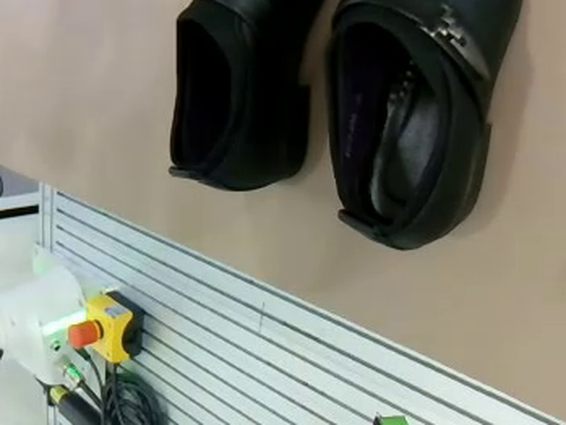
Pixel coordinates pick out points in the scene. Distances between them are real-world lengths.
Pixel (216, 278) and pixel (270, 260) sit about 25.8 centimetres from each other.
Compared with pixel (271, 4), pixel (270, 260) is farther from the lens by 12.0 centimetres.
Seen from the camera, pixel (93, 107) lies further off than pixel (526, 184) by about 26.4 centimetres.
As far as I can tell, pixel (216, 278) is 72.3 centimetres from the camera.
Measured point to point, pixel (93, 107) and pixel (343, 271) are 33.8 centimetres apart.
